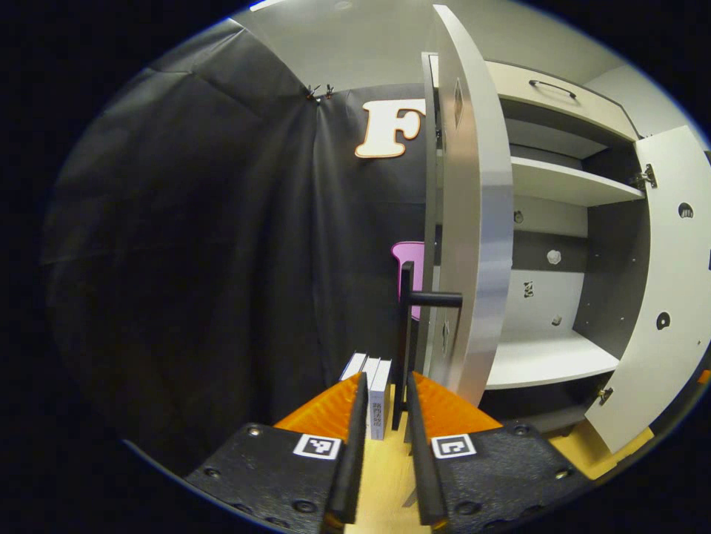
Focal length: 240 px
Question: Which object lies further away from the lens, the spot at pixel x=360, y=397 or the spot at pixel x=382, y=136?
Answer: The farther one is the spot at pixel x=382, y=136.

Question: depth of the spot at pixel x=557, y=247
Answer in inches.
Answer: I'd estimate 16.5 inches.

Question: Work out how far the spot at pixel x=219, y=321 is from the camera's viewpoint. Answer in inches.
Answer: About 19.2 inches from the camera.

